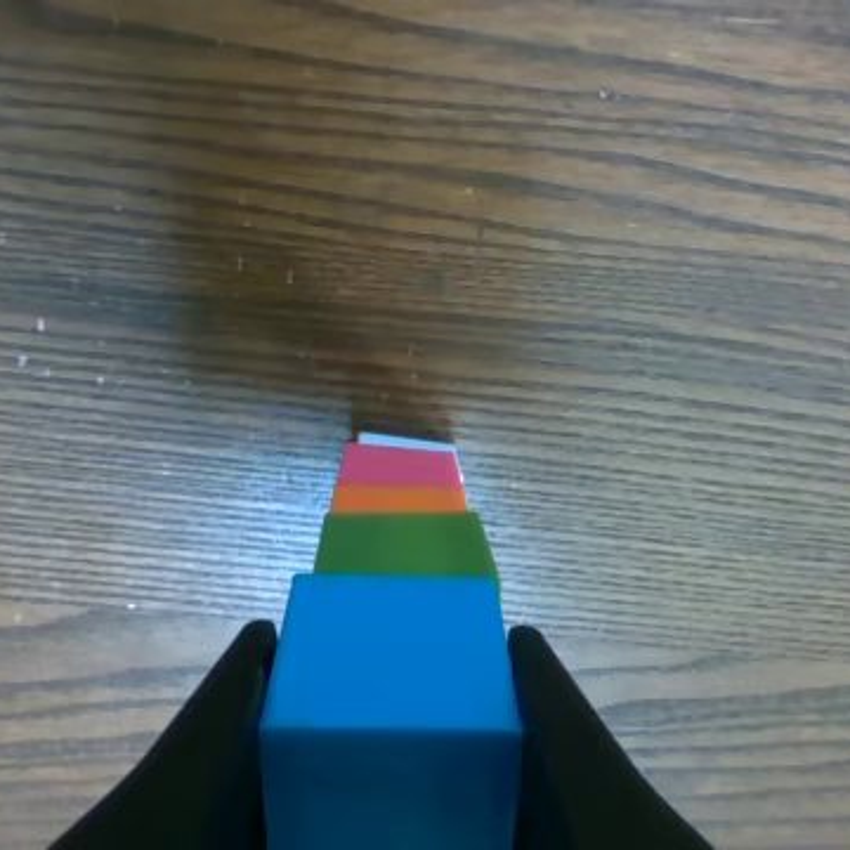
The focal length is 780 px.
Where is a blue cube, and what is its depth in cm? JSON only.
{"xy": [393, 718], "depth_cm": 7.7}
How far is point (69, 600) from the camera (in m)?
0.217
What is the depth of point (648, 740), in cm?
22.9
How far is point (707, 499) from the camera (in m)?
0.212
